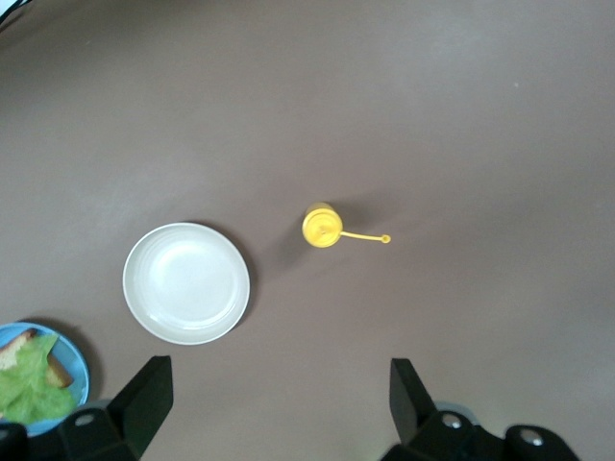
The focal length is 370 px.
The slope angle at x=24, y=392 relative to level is 6 degrees.
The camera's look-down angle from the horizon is 81 degrees.
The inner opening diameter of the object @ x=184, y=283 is 18.4 cm.
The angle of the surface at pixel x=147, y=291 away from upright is 73 degrees.
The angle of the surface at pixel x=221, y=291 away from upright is 86 degrees.
